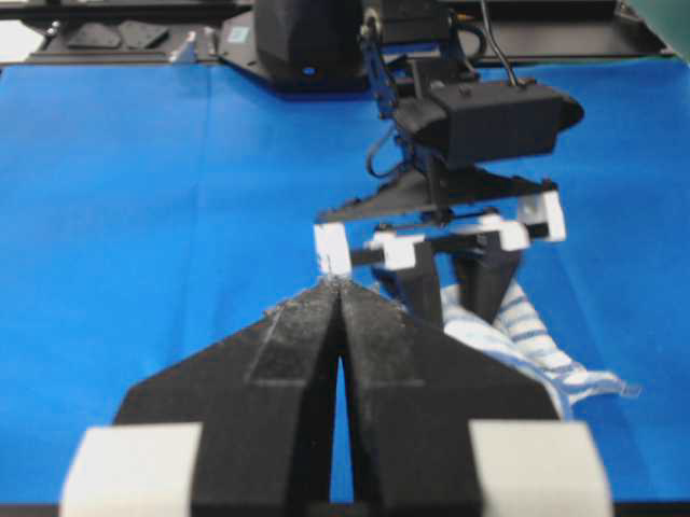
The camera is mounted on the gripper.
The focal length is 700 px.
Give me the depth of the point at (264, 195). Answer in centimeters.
~57.0 cm
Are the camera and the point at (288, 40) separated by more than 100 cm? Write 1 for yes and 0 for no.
0
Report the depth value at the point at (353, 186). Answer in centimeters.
~58.0 cm
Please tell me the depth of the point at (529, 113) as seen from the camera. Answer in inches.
~12.3 in
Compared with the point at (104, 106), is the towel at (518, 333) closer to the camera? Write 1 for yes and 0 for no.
1
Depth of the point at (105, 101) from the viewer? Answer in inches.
~26.6 in
